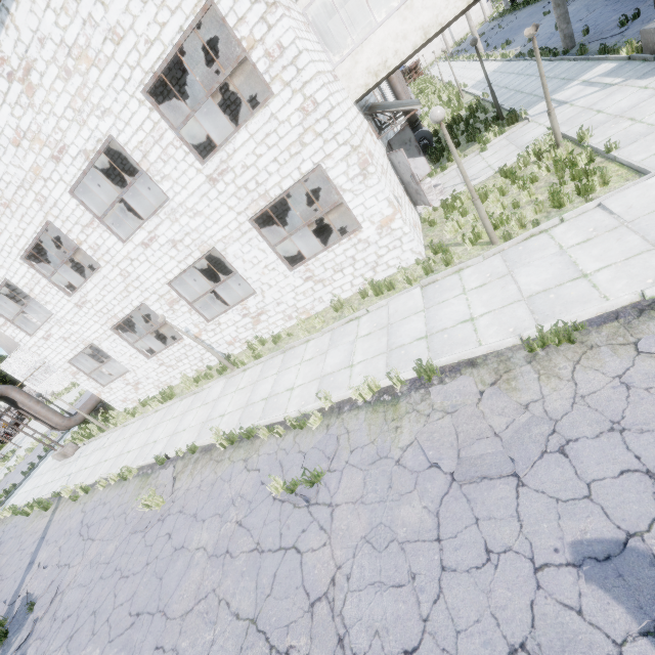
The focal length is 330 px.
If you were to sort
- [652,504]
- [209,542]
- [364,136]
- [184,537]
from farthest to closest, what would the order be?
[364,136], [184,537], [209,542], [652,504]

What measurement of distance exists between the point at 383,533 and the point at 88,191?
25391mm

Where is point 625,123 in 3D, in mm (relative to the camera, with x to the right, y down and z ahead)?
(7757, -5309, 8516)

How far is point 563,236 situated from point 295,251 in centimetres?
1452

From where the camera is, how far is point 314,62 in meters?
7.73

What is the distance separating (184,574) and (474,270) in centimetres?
913

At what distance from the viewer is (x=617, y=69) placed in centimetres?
1120

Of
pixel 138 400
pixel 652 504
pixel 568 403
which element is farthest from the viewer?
pixel 138 400

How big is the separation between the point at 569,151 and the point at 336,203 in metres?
6.51

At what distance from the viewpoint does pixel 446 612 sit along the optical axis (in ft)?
12.1

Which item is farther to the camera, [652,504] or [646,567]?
[652,504]

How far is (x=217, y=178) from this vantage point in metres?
9.49

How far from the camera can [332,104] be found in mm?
7918

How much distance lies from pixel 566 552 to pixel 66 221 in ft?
49.8

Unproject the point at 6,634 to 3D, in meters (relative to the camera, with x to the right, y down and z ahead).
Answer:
(-8.82, 8.43, 9.01)

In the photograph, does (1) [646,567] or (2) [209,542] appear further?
(2) [209,542]

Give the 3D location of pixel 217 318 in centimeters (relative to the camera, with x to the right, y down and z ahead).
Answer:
(-435, -34, 1296)

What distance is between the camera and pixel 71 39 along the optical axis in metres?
7.96

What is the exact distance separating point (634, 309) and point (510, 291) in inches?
81.5

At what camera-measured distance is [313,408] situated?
7.24 metres

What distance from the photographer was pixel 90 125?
30.0 feet

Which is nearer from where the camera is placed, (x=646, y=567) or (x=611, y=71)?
(x=646, y=567)

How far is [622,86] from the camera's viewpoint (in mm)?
10070
